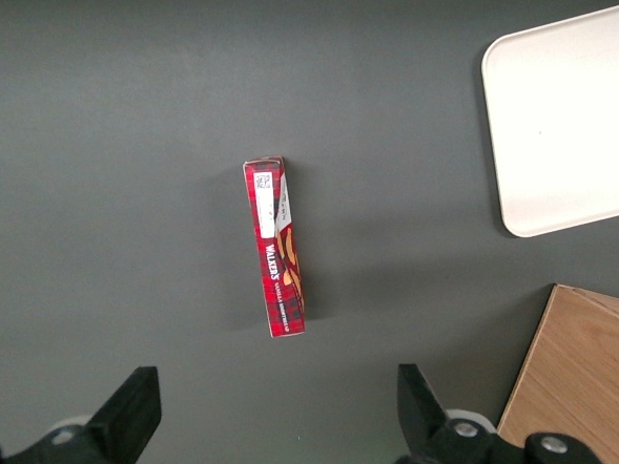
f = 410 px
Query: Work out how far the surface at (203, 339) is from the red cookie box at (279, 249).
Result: 22.5 cm
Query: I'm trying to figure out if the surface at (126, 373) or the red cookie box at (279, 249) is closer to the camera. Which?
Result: The red cookie box at (279, 249)
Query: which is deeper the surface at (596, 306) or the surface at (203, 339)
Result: The surface at (203, 339)
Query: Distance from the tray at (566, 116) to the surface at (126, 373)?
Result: 72.3 cm
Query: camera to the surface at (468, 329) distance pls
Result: 60.5 cm
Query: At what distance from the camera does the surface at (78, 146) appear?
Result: 54.0 cm
